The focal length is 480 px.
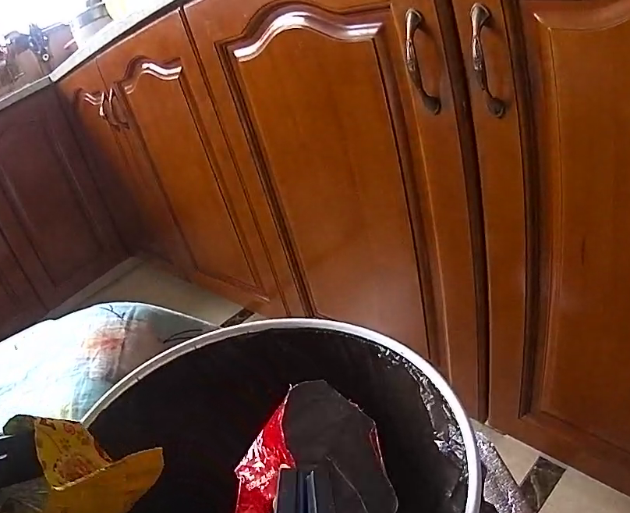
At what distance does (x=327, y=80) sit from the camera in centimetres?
56.9

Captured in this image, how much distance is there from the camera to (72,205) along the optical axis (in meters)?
1.443

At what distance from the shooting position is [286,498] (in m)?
0.101

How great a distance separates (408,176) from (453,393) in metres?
0.404

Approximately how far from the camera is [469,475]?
0.157m

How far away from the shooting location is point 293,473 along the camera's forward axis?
113 millimetres

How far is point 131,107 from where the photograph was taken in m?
1.010

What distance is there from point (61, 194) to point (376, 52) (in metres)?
1.270

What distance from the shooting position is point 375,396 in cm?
24.6

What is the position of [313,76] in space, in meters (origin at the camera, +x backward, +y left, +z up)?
(-0.582, 0.001, 0.230)

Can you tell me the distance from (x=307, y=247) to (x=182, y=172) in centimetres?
36.6

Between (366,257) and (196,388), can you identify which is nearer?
(196,388)

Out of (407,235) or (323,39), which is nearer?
(323,39)

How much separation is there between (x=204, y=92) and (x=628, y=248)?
665mm

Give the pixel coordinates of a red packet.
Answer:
(263, 479)

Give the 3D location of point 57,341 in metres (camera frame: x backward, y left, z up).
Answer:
(-0.370, 0.223, -0.065)

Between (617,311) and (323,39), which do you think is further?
(323,39)

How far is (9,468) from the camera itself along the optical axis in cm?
13.2
